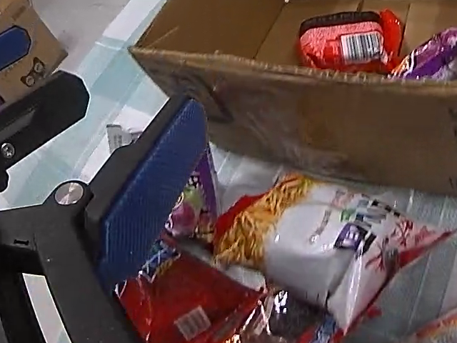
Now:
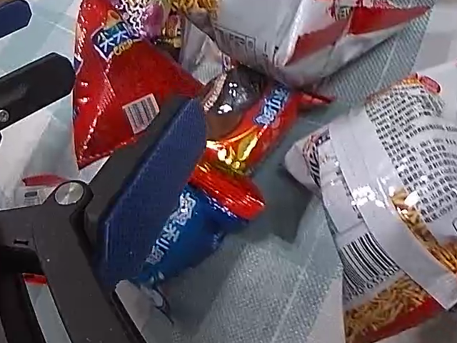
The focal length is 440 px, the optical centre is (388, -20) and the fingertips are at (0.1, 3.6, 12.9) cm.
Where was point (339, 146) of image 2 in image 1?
out of view
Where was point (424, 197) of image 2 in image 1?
out of view
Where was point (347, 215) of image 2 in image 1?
out of view
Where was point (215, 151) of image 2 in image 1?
out of view
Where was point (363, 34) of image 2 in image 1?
[407, 265]
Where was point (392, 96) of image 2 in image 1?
[443, 340]
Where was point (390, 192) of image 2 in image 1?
out of view
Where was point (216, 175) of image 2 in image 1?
out of view
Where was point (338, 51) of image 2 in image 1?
[385, 287]
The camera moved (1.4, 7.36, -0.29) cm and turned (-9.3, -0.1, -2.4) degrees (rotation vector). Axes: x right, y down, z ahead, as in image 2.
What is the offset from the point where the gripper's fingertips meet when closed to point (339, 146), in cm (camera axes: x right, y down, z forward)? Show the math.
Same point in image 1: out of view, so can't triangulate
Depth: about 13.4 cm
Right of the camera: about -1.6 cm
Down from the camera: about 5.3 cm
Offset = (right, down, depth) - fingertips = (-1.6, 5.3, 13.4) - (0.1, 3.6, 12.9) = (-1.7, 1.7, 0.5) cm
If I closed now, would that point be between the fingertips? maybe
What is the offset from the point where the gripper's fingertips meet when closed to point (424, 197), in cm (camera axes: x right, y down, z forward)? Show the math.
Same point in image 1: out of view, so can't triangulate
Depth: about 11.1 cm
Right of the camera: about 1.0 cm
Down from the camera: about 6.0 cm
Offset = (right, down, depth) - fingertips = (1.0, 6.0, 11.1) - (0.1, 3.6, 12.9) = (0.9, 2.4, -1.8) cm
If I closed now, would that point be between the fingertips? no
